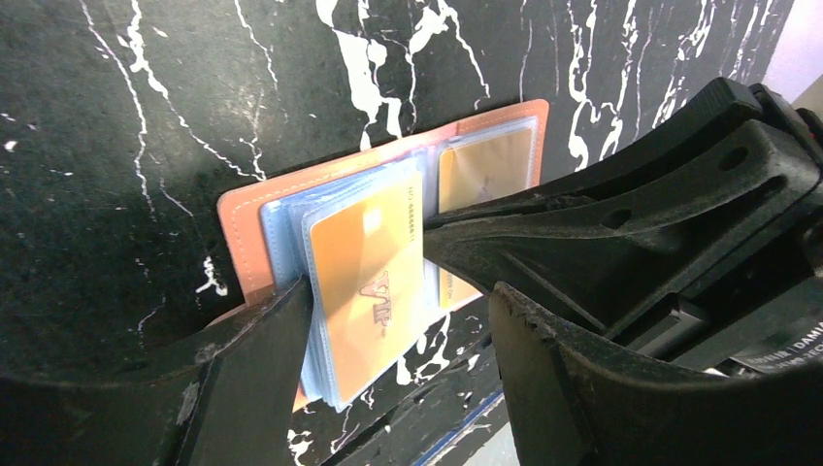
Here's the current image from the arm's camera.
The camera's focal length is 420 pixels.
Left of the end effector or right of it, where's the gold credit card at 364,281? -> From what I can see, left.
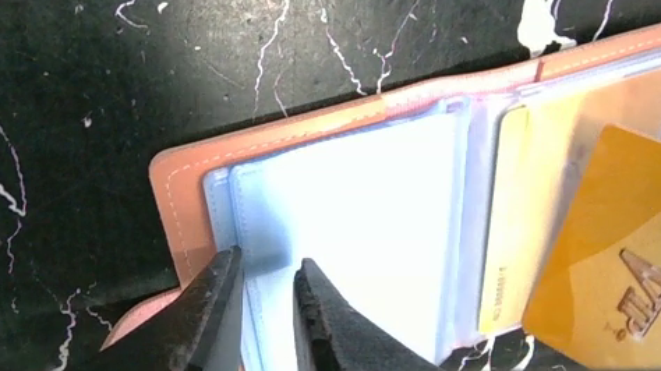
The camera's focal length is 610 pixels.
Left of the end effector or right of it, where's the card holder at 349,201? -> From what I can see, right.
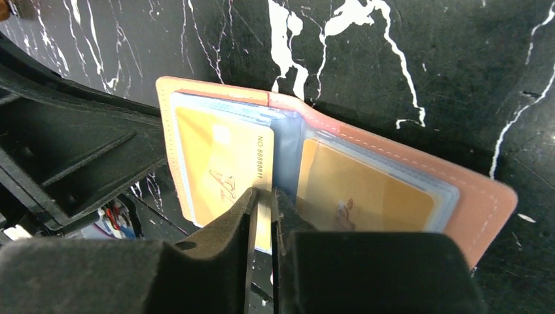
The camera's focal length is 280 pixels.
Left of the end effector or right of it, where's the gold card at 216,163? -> From what I can see, left.
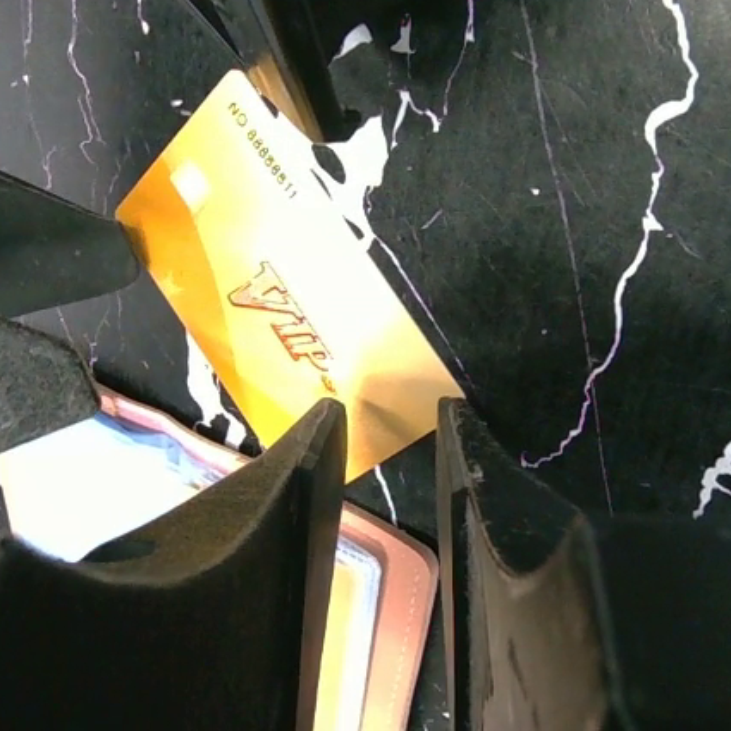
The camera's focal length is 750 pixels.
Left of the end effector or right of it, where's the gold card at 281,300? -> From what I can see, left.
